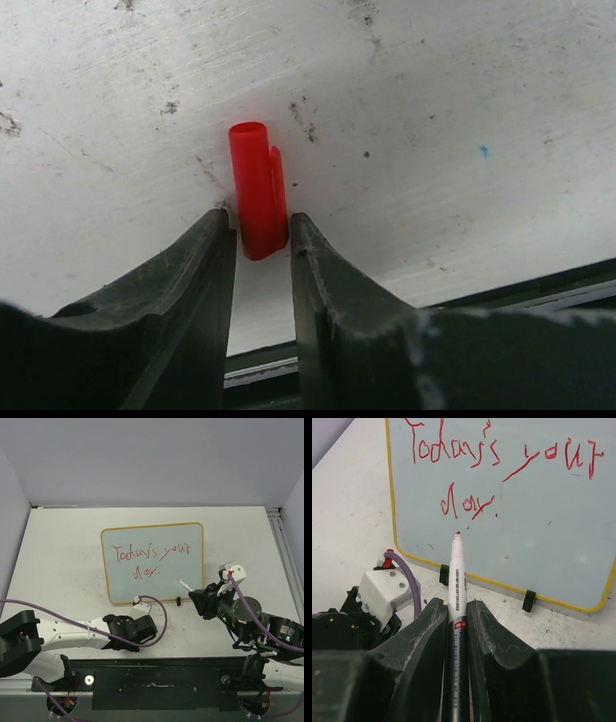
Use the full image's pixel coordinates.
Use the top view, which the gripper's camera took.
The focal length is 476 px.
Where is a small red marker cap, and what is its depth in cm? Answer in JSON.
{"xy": [253, 186], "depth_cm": 13.6}
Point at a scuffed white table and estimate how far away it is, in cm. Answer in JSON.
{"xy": [469, 61], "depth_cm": 12.9}
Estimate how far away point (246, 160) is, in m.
0.13
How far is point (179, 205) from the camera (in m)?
0.15
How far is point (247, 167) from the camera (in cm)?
13.4
